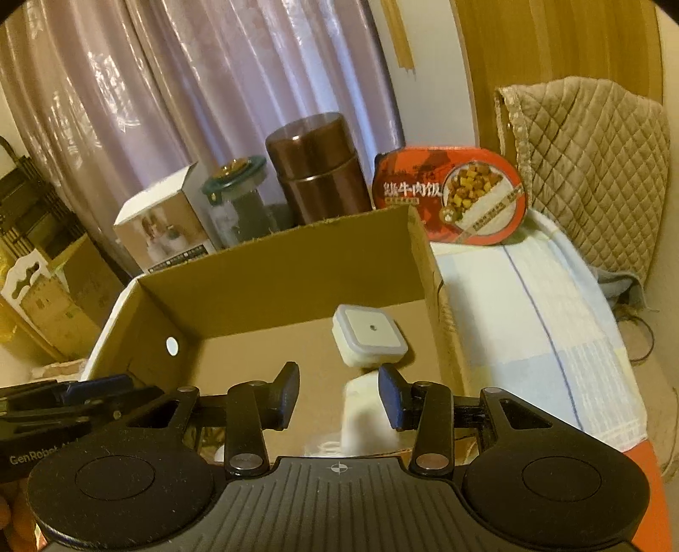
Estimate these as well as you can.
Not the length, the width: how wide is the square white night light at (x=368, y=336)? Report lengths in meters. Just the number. 0.069
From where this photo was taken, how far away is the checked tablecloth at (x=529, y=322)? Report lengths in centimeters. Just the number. 29.0
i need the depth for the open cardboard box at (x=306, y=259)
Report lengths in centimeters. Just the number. 31.4
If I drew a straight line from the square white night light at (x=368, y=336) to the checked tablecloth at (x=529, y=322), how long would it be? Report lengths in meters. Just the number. 0.174
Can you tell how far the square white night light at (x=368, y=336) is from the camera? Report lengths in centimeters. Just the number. 28.9
